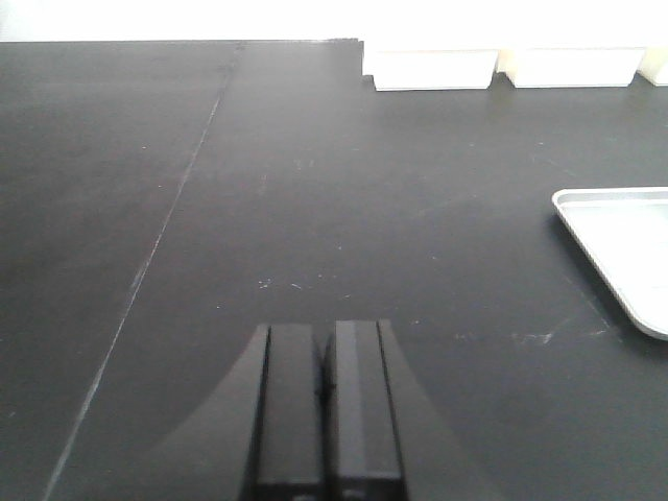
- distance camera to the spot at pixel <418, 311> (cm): 31.3
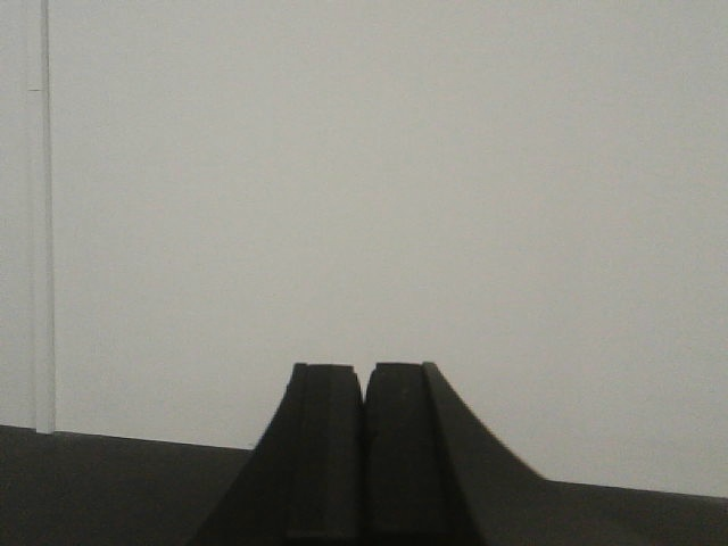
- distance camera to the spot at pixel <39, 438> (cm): 92.4
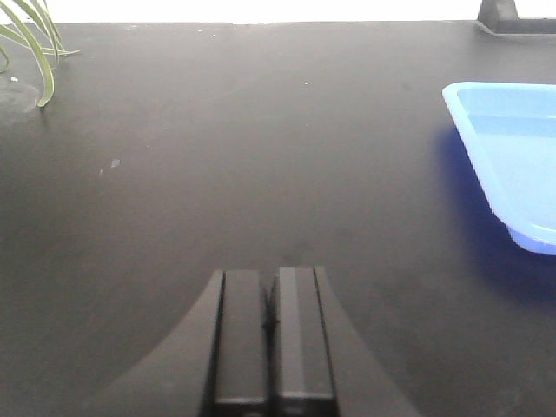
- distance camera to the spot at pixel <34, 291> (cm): 28.4
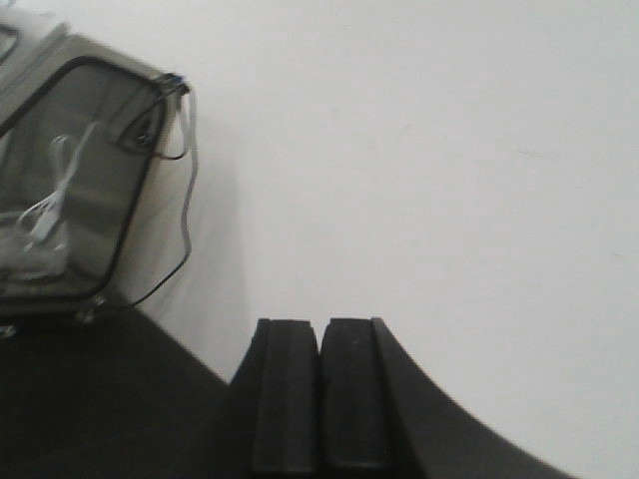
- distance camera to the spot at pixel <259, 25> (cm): 116.5
